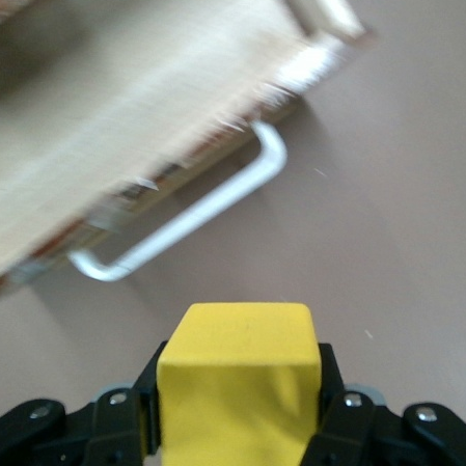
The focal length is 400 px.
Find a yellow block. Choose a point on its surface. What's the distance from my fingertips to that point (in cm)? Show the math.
Where the fingertips would meet: at (249, 364), depth ≈ 16.4 cm
Yellow block: at (239, 364), depth ≈ 12.1 cm
Ahead = object depth − fingertip depth = 12.1 − 16.4 = -4.3 cm
Right of the fingertips ≈ 0.0 cm
Down from the fingertips ≈ -1.6 cm
Distance = √(ahead² + right² + down²) = √((-4.3)² + 0.0² + (-1.6)²) = 4.6 cm
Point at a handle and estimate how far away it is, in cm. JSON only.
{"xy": [267, 165], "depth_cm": 28.6}
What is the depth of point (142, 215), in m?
0.43
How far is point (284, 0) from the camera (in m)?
0.29
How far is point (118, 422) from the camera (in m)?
0.10
